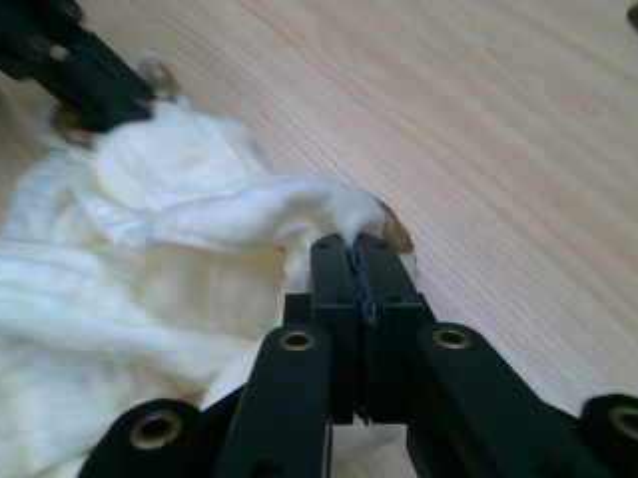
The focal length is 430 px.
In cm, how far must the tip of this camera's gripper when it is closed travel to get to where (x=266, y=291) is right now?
3.2

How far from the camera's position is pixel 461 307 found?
15.4 cm

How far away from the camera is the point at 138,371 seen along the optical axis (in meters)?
0.117

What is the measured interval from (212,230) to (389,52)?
0.533ft

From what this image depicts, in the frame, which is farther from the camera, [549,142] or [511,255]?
[549,142]

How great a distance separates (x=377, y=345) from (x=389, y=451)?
53mm

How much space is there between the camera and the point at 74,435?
0.100 meters

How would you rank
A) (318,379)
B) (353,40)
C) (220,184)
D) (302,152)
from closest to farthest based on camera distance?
(318,379) < (220,184) < (302,152) < (353,40)

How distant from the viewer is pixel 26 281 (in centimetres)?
10.8

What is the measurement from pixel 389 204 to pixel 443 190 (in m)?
0.024

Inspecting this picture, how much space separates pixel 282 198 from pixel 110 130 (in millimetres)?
102

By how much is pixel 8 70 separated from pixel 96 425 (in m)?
0.131

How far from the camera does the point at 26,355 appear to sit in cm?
10.9

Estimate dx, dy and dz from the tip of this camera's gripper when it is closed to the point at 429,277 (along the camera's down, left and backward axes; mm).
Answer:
(6, -34, -47)

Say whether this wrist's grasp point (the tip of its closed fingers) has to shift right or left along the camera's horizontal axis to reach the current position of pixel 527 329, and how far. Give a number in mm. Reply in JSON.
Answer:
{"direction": "right", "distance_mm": 65}

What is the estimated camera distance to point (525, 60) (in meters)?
0.225

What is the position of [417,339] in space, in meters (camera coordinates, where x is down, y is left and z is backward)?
(0.016, -0.016, -0.071)

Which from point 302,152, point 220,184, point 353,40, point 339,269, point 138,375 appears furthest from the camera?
point 353,40

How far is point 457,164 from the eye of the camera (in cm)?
18.8

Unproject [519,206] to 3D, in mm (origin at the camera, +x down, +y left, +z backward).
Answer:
(-13, -82, -177)

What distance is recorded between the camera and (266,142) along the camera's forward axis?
0.631ft

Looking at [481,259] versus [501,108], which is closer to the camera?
[481,259]

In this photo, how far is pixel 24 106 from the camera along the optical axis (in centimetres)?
20.4

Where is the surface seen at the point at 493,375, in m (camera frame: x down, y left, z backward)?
(0.020, -0.025, -0.062)

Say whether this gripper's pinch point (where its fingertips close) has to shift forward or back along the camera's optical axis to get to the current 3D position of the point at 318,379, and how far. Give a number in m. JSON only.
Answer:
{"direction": "back", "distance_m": 0.050}

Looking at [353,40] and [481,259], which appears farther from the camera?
[353,40]
